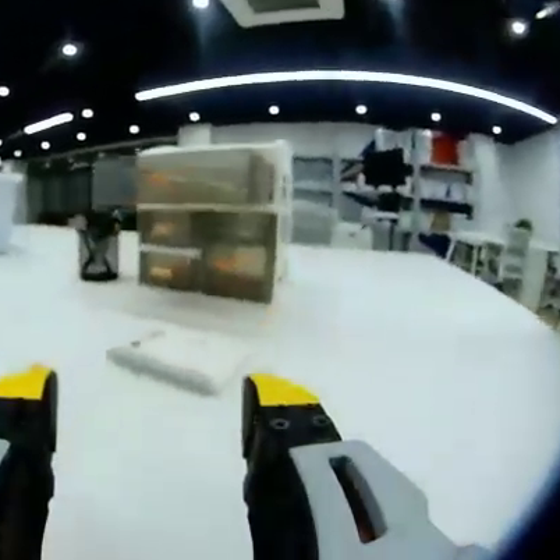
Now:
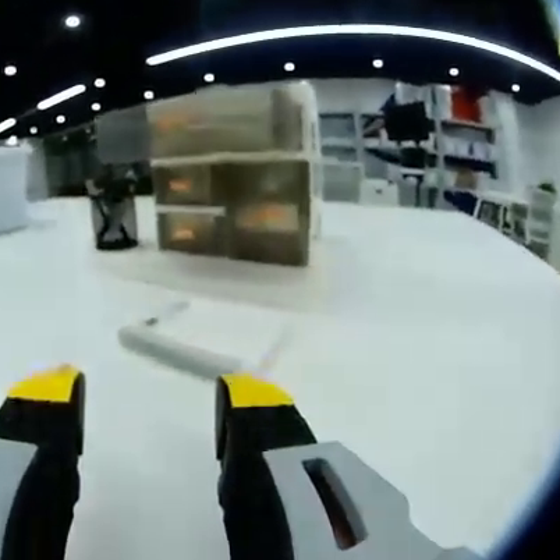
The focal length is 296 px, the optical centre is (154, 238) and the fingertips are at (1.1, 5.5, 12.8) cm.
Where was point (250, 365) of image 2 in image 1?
[219, 383]
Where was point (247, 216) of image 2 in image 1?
[219, 258]
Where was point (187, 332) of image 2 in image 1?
[164, 354]
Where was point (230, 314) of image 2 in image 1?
[201, 341]
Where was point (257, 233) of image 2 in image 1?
[227, 273]
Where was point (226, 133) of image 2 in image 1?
[205, 185]
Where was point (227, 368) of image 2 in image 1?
[200, 384]
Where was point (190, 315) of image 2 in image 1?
[165, 341]
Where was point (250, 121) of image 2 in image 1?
[227, 177]
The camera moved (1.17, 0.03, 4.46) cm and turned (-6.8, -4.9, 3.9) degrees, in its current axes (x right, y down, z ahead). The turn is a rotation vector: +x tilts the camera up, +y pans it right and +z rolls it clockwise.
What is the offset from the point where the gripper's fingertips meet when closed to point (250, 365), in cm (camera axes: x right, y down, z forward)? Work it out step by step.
Match in image 1: (219, 383)
Lens distortion: too large to triangulate
Depth ~ 16.9 cm
Right of the camera ~ 6.1 cm
Down from the camera ~ 8.1 cm
From the fingertips = (right, down, depth) - fingertips = (6.1, 8.1, 16.9) - (1.1, 5.5, 12.8) = (5.0, 2.6, 4.1) cm
If I closed now, would that point be between the fingertips? no
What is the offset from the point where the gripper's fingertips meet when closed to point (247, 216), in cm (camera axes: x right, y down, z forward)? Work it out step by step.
Match in image 1: (219, 258)
Lens distortion: small
With the camera's turn undone = (219, 258) rotated by (6.8, 4.9, -3.9) degrees = (246, 217)
Shift in x = 246 - 247 = -1 px, too small to triangulate
Depth ~ 36.1 cm
Right of the camera ~ 11.7 cm
Down from the camera ~ -2.7 cm
From the fingertips = (right, down, depth) - fingertips = (11.7, -2.7, 36.1) - (1.1, 5.5, 12.8) = (10.6, -8.2, 23.3) cm
If I closed now, would that point be between the fingertips? no
